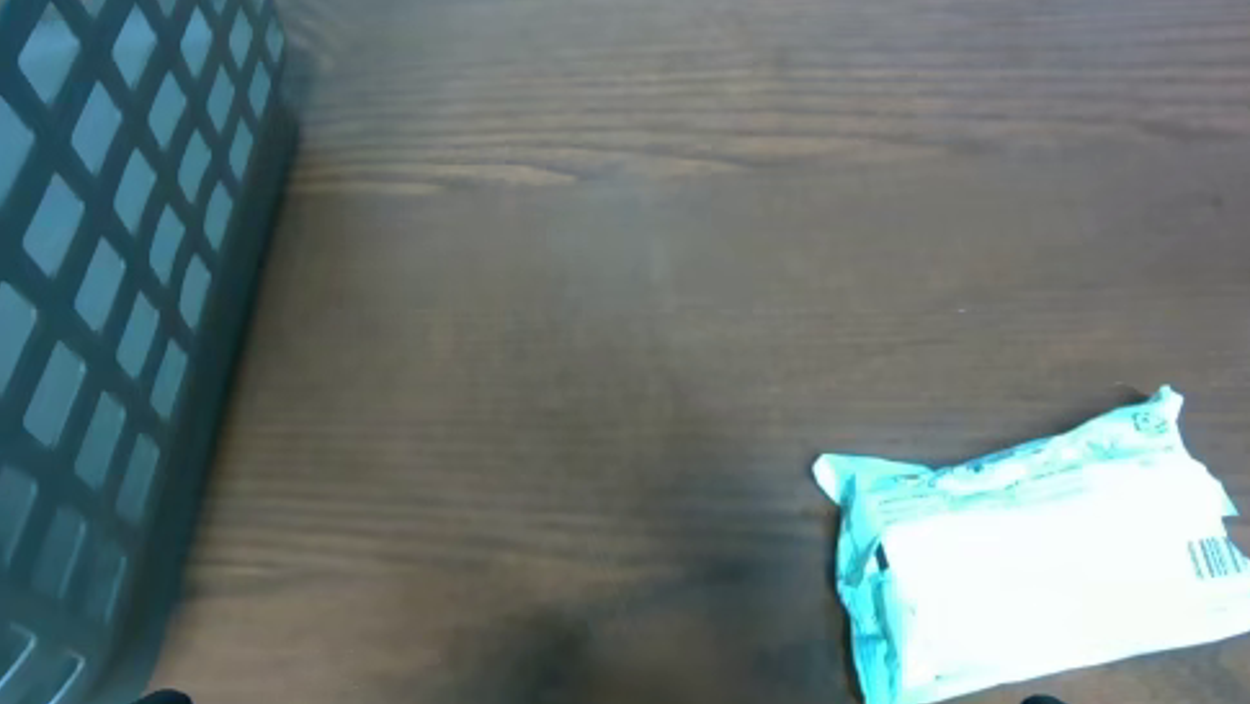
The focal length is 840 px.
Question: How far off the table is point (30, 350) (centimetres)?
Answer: about 11.1 cm

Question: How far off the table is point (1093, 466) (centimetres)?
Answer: about 2.7 cm

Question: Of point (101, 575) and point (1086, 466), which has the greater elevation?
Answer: point (101, 575)

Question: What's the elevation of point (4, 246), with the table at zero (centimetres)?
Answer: about 13.1 cm

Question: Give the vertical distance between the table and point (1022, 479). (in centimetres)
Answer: about 2.6 cm

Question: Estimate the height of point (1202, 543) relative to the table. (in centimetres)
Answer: about 2.3 cm

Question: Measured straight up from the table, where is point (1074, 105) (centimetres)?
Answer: about 0.0 cm

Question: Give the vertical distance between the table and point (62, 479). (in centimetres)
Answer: about 8.3 cm

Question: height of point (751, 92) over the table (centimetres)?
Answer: about 0.0 cm

